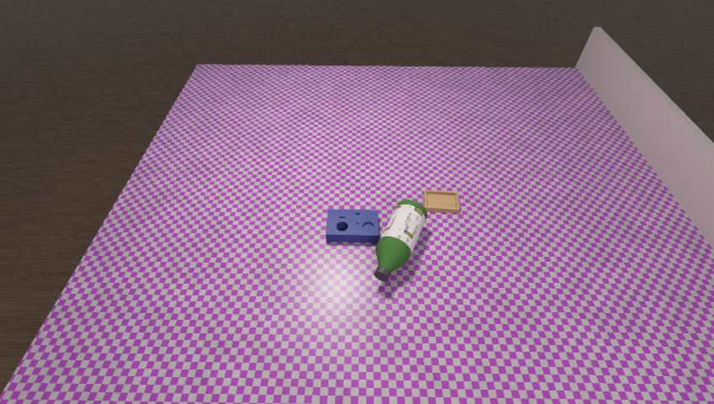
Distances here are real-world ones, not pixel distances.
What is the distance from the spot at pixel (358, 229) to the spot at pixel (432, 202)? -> around 7.8 in
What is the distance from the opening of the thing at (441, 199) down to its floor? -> around 0.3 in
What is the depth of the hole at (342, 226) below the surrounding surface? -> around 0.9 in
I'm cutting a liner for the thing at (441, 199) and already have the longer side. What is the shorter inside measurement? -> around 1.8 in
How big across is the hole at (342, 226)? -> around 1.0 in
